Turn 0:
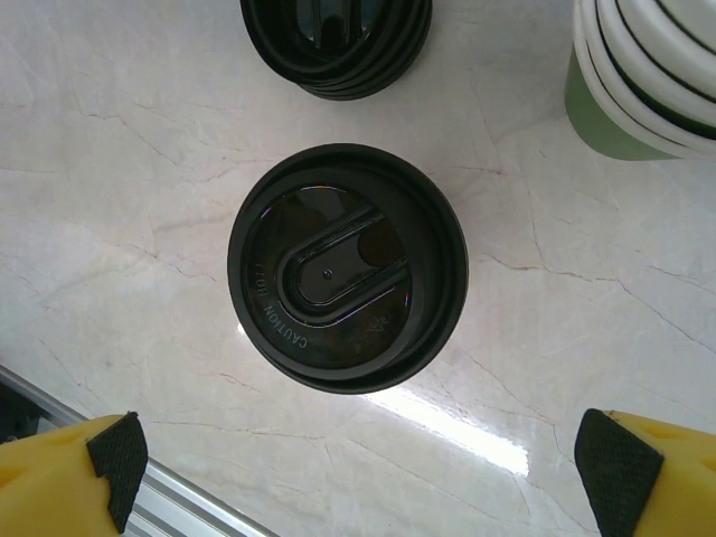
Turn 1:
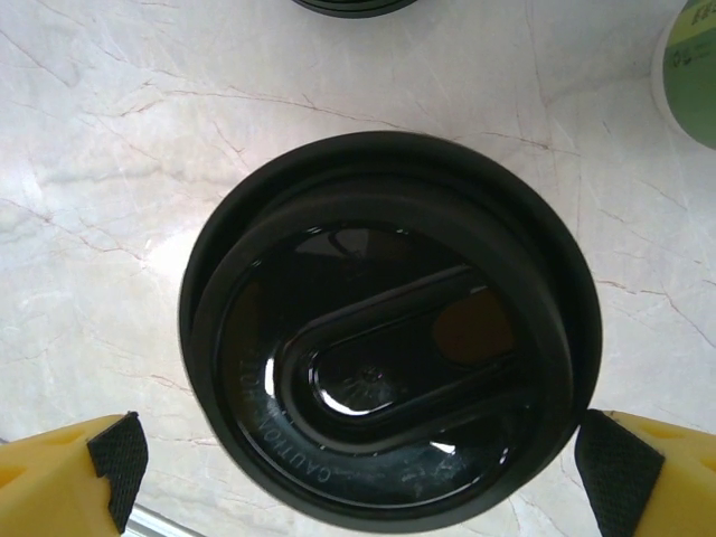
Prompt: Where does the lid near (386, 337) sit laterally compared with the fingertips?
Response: right: 0.5 cm

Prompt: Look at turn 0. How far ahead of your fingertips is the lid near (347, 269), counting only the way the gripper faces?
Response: 6.3 cm

